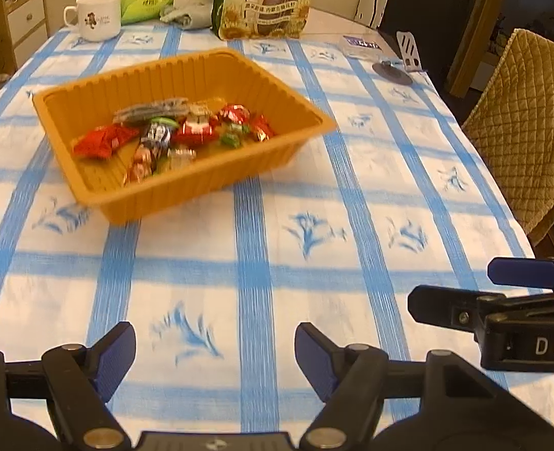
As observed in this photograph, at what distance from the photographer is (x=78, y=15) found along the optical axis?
1.764 ft

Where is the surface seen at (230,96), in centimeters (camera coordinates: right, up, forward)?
(-5.9, 17.4, 49.1)

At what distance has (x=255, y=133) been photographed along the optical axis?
43.6 centimetres

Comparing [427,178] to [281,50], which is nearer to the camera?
[427,178]

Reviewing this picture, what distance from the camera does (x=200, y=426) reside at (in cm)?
23.3

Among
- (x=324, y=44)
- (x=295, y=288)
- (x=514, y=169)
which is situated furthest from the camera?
(x=514, y=169)

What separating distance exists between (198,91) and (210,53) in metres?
0.06

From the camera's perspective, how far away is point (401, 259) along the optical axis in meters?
0.38

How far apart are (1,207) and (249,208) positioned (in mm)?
257

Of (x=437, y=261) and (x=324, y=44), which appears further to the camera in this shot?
(x=324, y=44)

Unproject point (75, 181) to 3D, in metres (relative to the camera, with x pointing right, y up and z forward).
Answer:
(-0.157, 0.036, 0.267)

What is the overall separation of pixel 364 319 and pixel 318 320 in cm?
4.3

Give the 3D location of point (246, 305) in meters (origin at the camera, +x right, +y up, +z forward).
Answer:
(-0.024, -0.065, 0.304)

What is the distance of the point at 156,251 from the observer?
0.32 metres

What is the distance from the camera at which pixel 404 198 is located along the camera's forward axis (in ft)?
1.45

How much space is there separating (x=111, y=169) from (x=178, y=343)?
0.21 meters

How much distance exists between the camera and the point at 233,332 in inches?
11.27

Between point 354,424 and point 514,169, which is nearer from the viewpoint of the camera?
point 354,424

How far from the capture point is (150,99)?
1.435ft

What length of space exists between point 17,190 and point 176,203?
0.18 metres

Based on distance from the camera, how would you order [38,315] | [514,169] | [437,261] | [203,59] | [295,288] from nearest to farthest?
[38,315]
[295,288]
[437,261]
[203,59]
[514,169]

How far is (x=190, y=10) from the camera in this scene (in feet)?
2.13

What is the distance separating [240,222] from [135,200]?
0.10 metres
